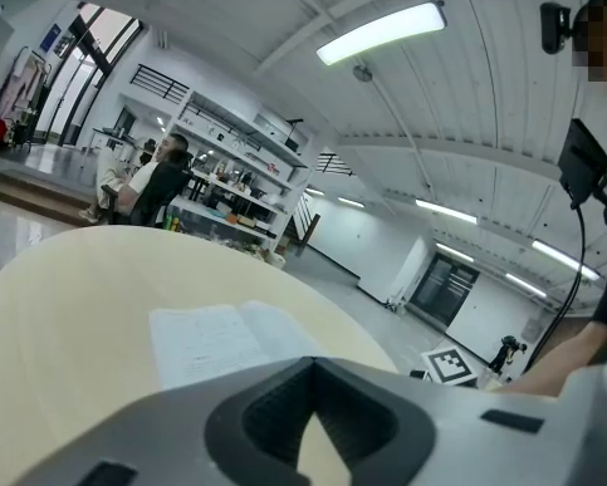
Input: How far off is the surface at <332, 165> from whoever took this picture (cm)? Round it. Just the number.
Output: 560
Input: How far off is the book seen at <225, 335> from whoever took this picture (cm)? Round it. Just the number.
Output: 31
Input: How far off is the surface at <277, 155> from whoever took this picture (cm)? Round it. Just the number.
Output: 300
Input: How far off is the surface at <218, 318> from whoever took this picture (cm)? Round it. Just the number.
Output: 35
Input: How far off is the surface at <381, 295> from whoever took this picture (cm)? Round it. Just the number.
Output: 490
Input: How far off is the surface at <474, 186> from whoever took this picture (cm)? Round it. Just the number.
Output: 236
